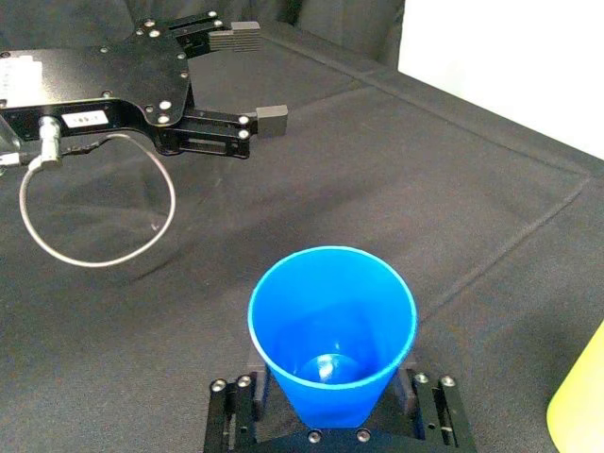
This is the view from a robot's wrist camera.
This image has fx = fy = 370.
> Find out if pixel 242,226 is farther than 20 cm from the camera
Yes.
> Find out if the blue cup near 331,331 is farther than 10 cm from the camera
Yes.
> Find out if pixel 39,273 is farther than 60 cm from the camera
No.
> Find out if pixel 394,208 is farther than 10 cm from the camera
Yes.
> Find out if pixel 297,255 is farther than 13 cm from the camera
Yes.
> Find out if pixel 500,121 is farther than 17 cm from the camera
Yes.
